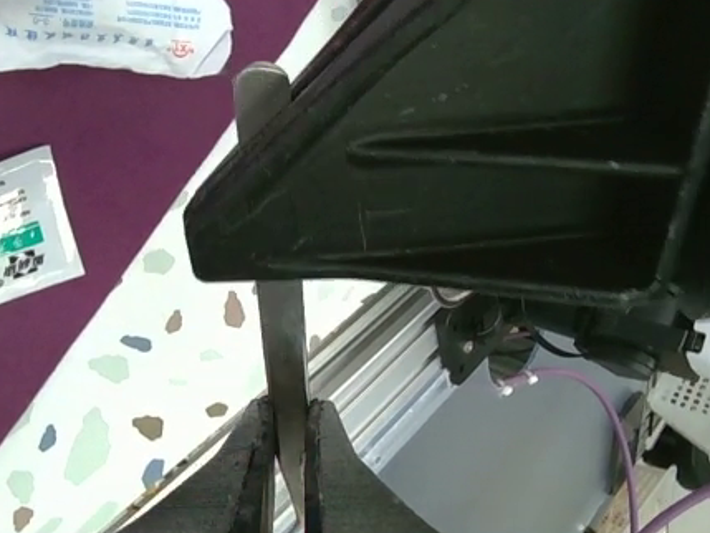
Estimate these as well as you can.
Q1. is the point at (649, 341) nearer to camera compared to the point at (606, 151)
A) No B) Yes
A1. A

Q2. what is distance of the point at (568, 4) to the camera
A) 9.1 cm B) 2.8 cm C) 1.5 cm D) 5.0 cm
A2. A

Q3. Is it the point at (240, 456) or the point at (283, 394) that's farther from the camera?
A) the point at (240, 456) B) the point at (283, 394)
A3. B

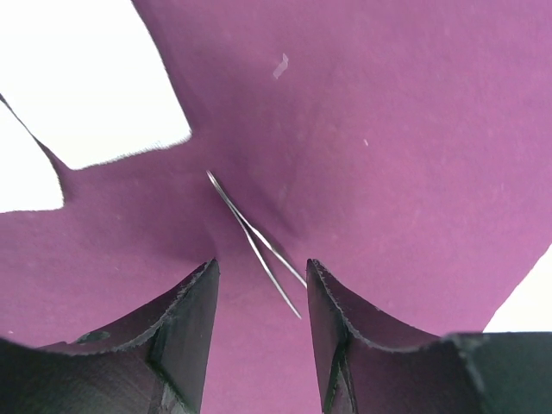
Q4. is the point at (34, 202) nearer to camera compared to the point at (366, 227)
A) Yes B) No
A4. A

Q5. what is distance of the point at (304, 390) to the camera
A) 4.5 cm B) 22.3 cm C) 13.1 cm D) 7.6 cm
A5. B

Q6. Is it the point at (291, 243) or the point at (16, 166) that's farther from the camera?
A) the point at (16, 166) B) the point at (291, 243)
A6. B

